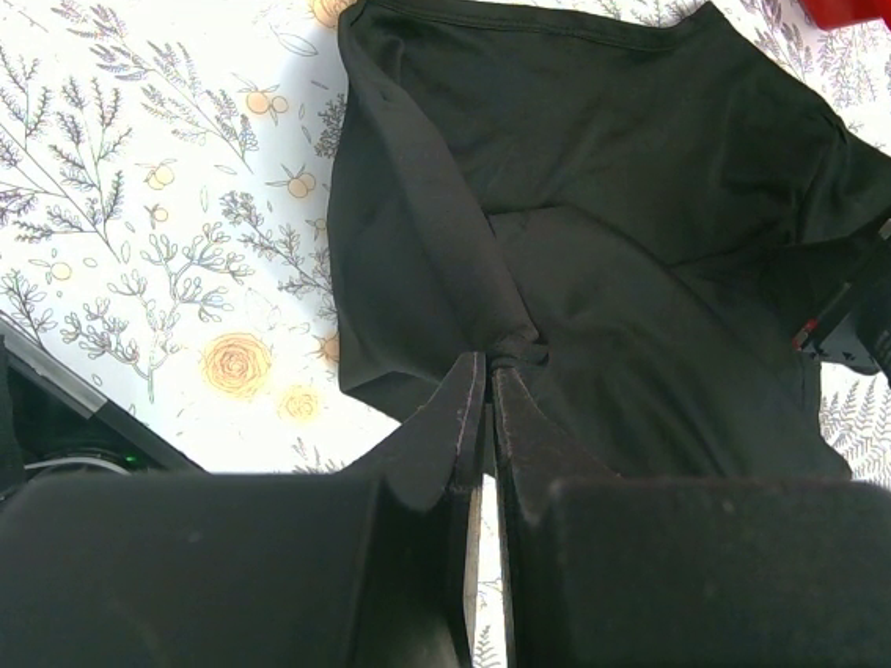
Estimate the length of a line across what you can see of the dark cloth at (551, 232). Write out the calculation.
Physical size ≈ 29.1 cm
Edge pixels: (328, 220), (848, 249)
Size in pixels = √((848 - 328)² + (249 - 220)²) = 521 px
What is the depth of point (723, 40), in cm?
38.6
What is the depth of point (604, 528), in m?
0.032
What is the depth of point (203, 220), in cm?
32.1
